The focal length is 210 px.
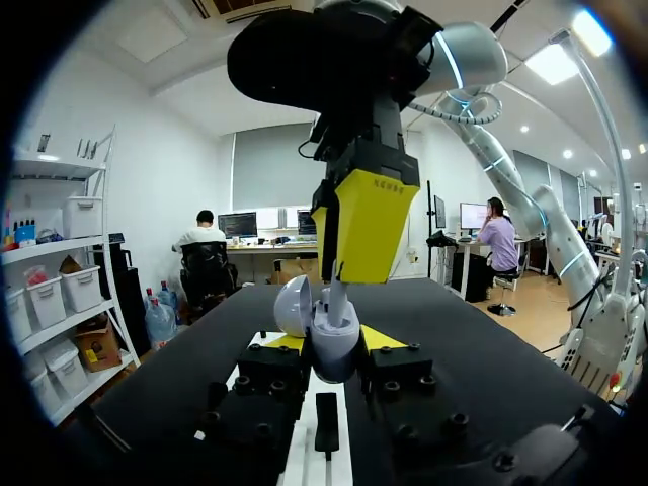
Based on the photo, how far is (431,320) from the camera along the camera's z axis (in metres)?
0.40

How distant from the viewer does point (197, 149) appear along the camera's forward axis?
228.9 cm

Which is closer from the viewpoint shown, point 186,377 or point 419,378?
point 419,378

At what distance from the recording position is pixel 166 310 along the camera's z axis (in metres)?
1.17

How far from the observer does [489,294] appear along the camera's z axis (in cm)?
199.9

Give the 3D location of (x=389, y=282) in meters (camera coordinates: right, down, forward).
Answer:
(0.191, 0.124, 0.714)

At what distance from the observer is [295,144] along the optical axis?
9.252ft

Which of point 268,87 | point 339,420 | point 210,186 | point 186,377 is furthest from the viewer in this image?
point 210,186

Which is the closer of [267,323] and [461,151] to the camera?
[267,323]

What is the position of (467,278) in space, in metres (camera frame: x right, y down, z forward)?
(1.568, 0.375, 2.140)

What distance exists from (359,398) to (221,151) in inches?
143.56

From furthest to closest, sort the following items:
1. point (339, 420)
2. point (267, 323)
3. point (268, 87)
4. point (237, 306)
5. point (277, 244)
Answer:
point (277, 244)
point (237, 306)
point (267, 323)
point (339, 420)
point (268, 87)

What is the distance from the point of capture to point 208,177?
2.62 meters

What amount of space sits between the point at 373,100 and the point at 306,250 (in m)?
2.26

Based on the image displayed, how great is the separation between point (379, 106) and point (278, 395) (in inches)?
4.66

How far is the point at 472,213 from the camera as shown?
2412mm

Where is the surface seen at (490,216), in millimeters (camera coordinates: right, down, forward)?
(1590, -314, 1725)

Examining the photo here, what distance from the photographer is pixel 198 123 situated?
215.7 cm

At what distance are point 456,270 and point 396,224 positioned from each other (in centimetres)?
287.6

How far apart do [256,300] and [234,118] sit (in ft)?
9.38

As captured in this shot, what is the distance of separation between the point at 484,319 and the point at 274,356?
46.8 cm

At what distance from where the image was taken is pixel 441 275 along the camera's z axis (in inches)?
107.06
